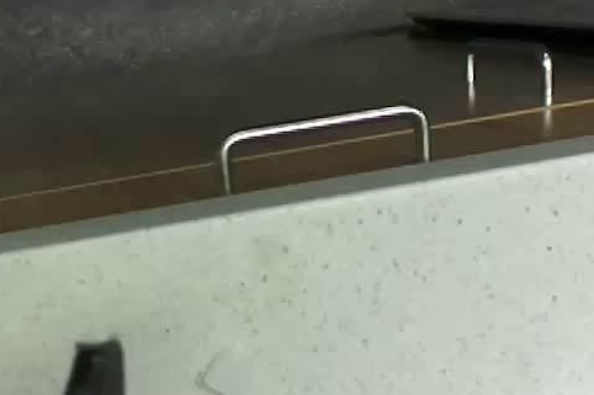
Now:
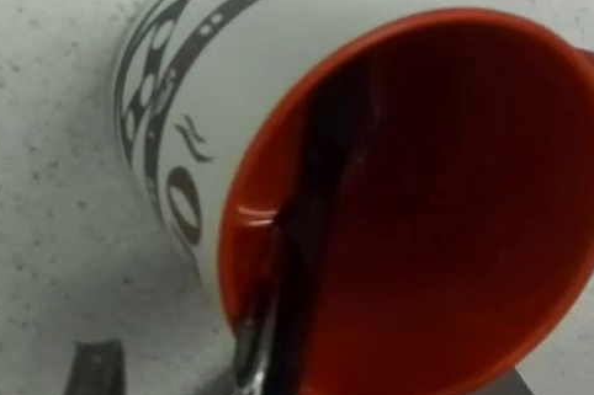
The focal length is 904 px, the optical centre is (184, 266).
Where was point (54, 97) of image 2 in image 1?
out of view
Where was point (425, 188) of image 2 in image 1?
out of view
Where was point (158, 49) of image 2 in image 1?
out of view
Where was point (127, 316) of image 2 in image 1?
out of view
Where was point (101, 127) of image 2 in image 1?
out of view
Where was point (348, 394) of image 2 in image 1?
out of view
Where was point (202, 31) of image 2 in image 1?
out of view
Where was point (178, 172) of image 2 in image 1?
out of view
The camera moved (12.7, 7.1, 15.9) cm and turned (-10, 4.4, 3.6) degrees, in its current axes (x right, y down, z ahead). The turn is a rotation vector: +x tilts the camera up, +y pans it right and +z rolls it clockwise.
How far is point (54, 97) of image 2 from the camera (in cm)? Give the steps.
Same point in image 1: out of view, so can't triangulate
Depth by eye ≈ 23.8 cm
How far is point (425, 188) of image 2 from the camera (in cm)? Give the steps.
Same point in image 1: out of view, so can't triangulate
Depth by eye ≈ 22.0 cm
